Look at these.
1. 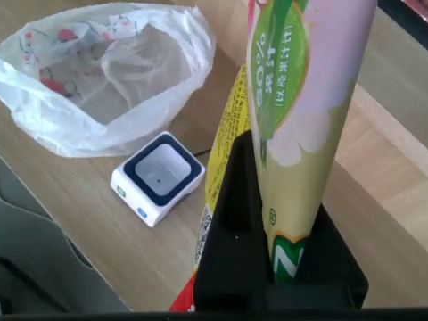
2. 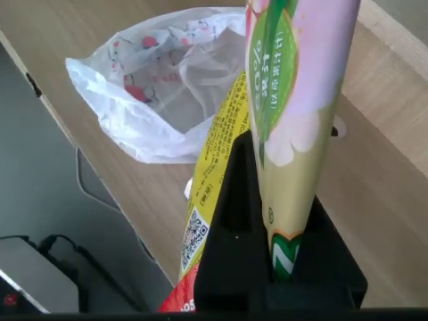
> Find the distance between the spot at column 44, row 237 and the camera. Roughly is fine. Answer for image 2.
About 105 cm.
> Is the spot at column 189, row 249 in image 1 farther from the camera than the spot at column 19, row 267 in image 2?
No.
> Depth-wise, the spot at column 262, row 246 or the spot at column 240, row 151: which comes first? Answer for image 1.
The spot at column 262, row 246.
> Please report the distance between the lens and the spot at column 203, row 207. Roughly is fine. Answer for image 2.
About 13 cm.
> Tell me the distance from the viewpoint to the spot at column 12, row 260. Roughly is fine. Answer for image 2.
About 88 cm.
